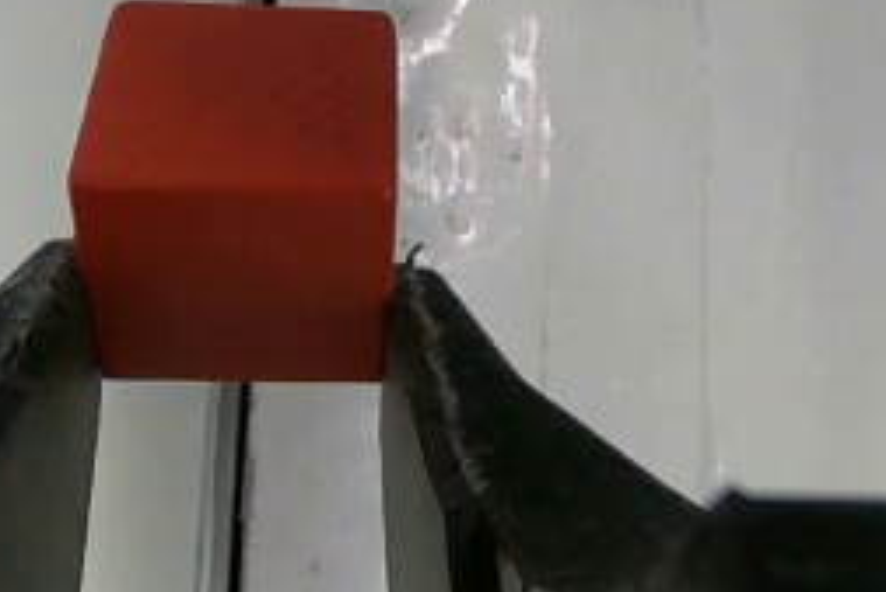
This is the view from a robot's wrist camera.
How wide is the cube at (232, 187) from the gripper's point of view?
approx. 0.030 m
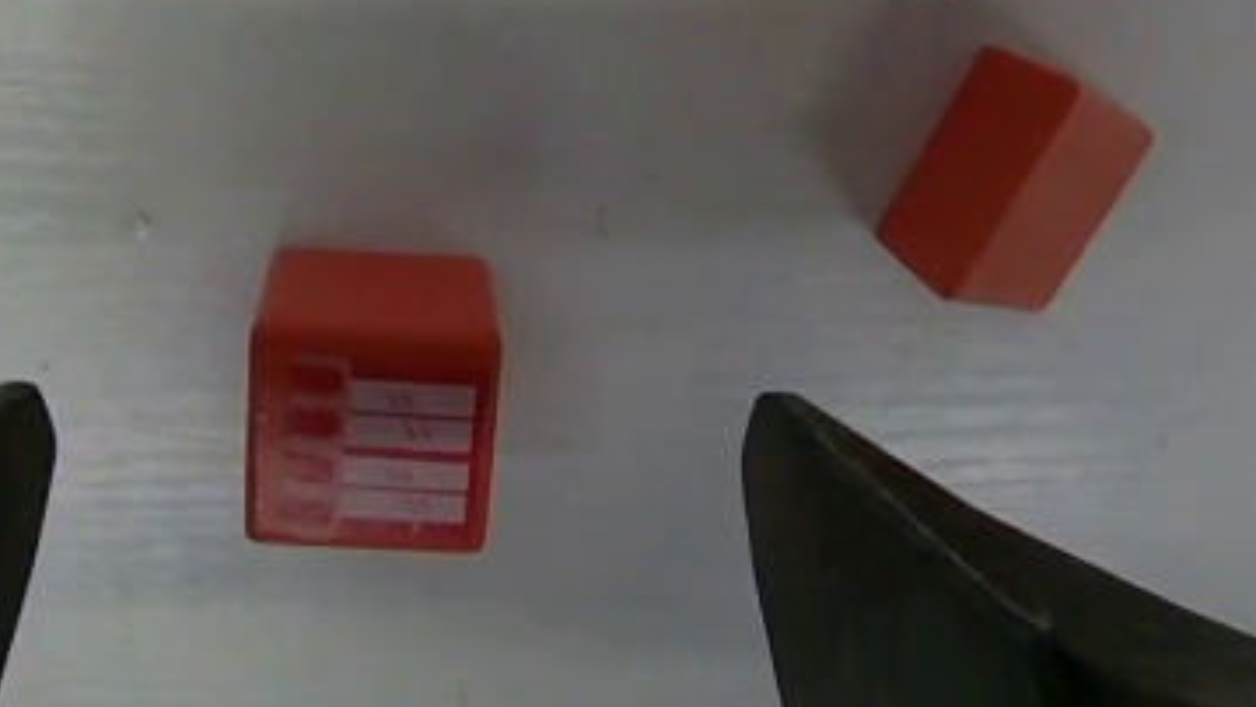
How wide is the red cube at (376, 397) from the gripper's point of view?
approx. 0.030 m
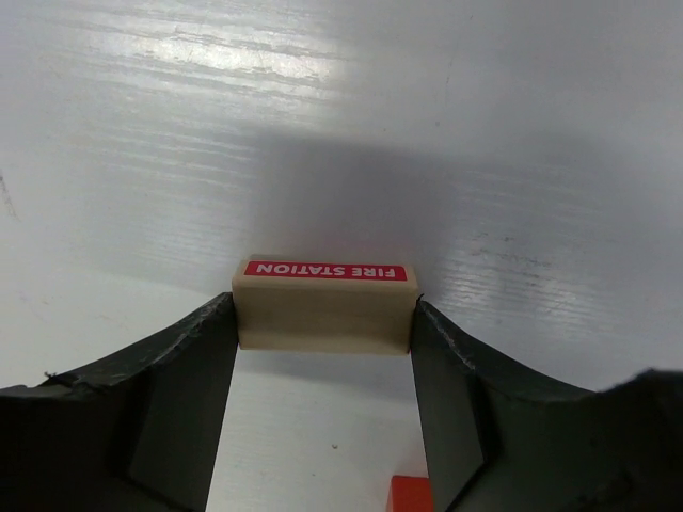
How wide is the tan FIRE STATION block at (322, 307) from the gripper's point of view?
approx. 0.030 m
